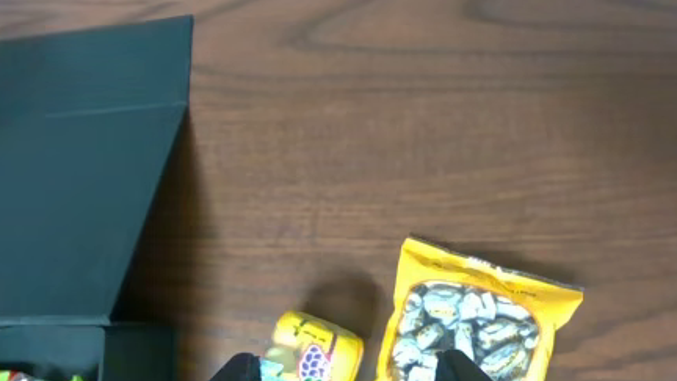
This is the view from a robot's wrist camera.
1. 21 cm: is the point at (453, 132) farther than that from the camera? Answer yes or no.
yes
